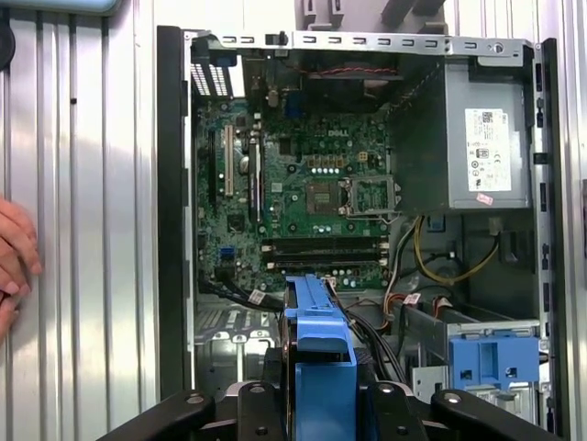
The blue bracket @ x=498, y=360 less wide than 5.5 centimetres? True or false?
true
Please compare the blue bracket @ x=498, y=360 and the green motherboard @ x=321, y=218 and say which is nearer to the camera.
The closer one is the blue bracket.
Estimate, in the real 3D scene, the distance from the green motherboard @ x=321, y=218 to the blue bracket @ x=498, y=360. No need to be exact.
Best guess: 24 centimetres.
